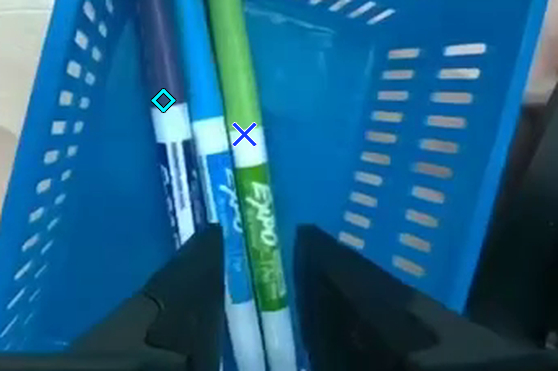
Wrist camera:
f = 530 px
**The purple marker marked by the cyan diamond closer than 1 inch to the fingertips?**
No.

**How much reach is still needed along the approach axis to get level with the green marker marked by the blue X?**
2.3 inches.

